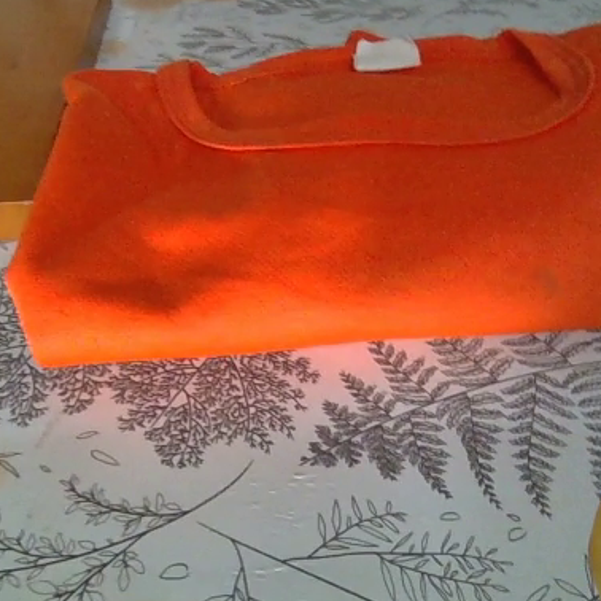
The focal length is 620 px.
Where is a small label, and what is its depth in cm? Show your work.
Pixel: (387, 53)
Opposite edges: (355, 54), (418, 54)
Size in pixels = 418 - 355 = 63 px
Actual size: about 2.5 cm
Depth = focal length * actual size / size in pixels = 620 * 2.5 / 63 = 24.6 cm
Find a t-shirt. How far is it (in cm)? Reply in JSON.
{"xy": [299, 199], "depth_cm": 18.9}
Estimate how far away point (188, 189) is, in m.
0.207
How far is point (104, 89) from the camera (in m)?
0.245
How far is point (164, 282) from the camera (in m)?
0.178
